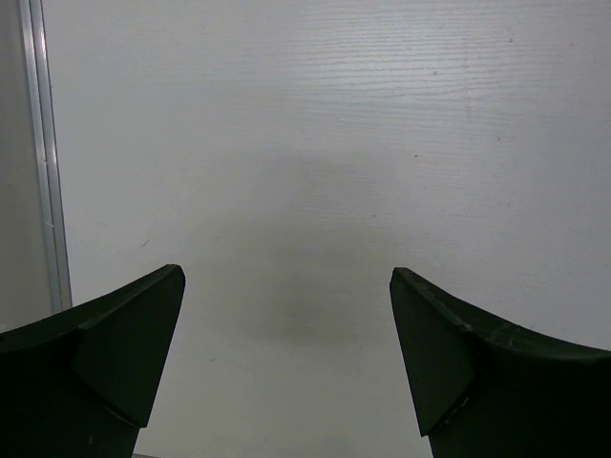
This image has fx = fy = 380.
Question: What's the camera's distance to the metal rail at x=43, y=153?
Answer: The depth is 36.6 centimetres.

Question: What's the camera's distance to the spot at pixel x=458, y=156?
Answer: The depth is 30.4 centimetres.

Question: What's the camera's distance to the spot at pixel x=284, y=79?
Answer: The depth is 31.1 centimetres.

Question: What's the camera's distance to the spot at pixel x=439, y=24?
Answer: The depth is 28.5 centimetres.

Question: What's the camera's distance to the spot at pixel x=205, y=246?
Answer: The depth is 35.6 centimetres.

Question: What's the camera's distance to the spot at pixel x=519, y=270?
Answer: The depth is 31.7 centimetres.

